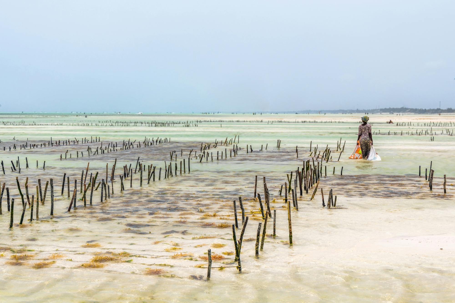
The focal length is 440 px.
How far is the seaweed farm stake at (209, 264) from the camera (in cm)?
528.1
